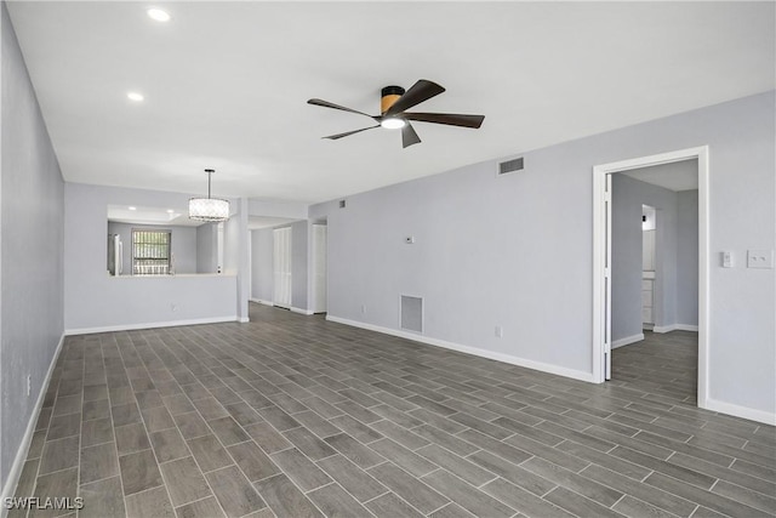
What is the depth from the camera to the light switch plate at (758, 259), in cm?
302.1
